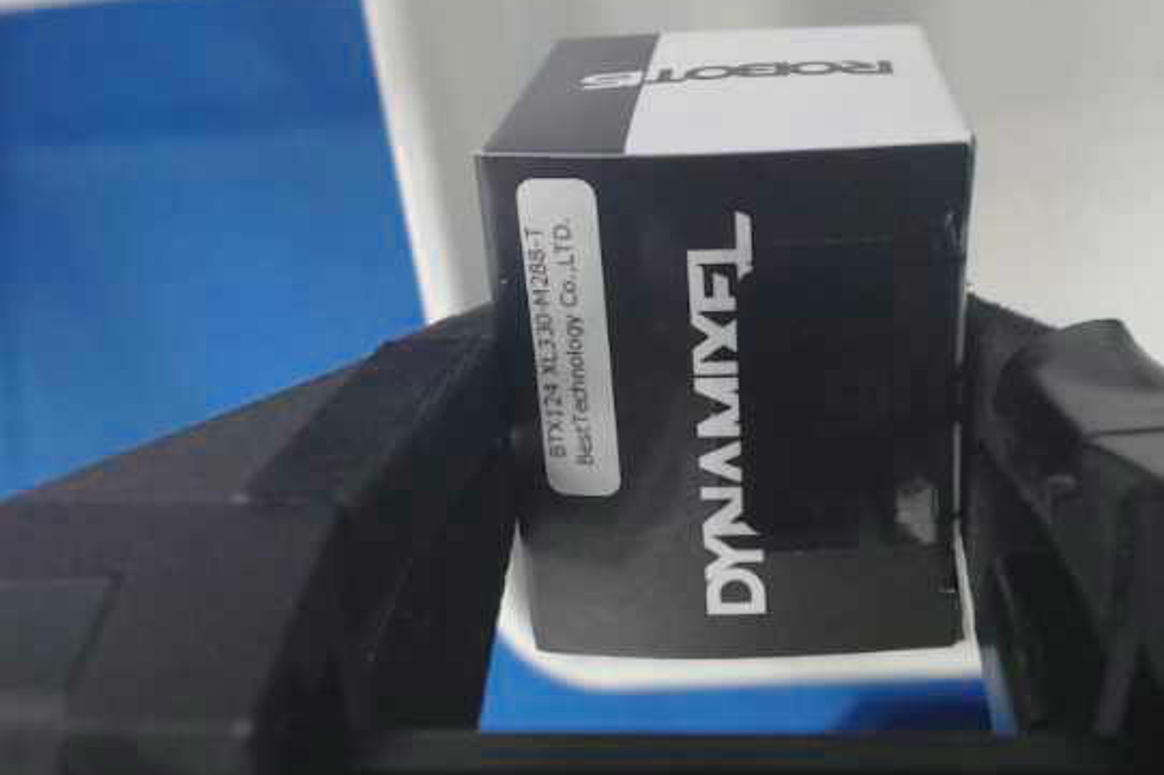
Operator: What is the true length of the box at (726, 213), not its size in pixels? In centimeters, please. Reply in plain English.
Robot: I make the box at (726, 213) about 6.7 centimeters.
Operator: What's the box at (726, 213)'s width? In centimeters, please. Reply in plain English.
Robot: The box at (726, 213): about 4.3 centimeters.
Operator: Estimate the distance from the camera to the box at (726, 213). In centimeters, please. Reply in plain English.
Robot: About 12.2 centimeters from the camera.
